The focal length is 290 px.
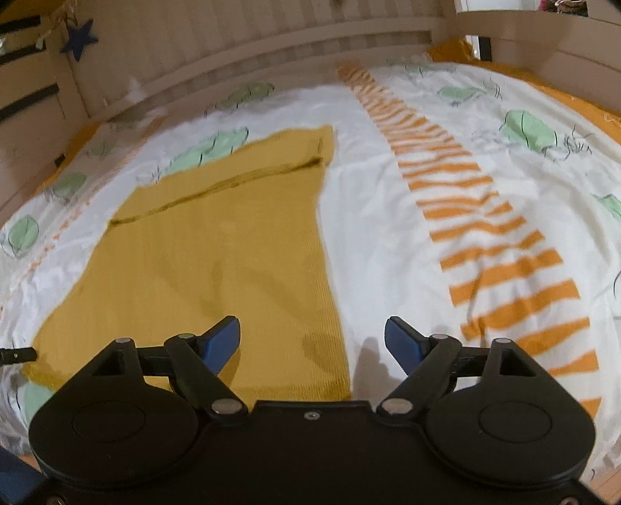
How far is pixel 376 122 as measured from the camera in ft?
1.510

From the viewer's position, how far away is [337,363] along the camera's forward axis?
16.5 cm

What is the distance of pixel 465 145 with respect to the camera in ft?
1.092

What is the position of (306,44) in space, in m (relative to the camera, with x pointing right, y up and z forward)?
(-0.029, 0.902, 1.003)

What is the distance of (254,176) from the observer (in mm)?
388

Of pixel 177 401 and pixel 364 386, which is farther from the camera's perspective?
pixel 364 386

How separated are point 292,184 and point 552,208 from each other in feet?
0.957

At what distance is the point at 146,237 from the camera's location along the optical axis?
355 millimetres

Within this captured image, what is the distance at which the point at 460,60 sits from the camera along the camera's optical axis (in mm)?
819

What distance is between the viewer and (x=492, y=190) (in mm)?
254

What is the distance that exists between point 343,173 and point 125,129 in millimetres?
1205

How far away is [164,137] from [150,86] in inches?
19.25

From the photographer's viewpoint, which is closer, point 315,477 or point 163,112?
point 315,477

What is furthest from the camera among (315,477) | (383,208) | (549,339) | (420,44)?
(420,44)

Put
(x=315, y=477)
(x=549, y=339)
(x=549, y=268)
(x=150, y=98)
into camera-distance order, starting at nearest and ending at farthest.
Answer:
(x=315, y=477) → (x=549, y=339) → (x=549, y=268) → (x=150, y=98)

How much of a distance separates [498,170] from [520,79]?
0.524 metres

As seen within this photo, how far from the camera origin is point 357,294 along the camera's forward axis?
7.88 inches

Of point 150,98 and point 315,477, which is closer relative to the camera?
point 315,477

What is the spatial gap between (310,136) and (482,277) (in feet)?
1.193

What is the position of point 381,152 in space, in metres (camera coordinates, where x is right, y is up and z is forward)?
(0.091, 0.138, 0.366)

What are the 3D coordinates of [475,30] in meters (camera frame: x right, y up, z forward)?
(0.609, 0.845, 0.712)

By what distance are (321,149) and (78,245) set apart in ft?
1.595

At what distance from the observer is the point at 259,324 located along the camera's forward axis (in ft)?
0.644
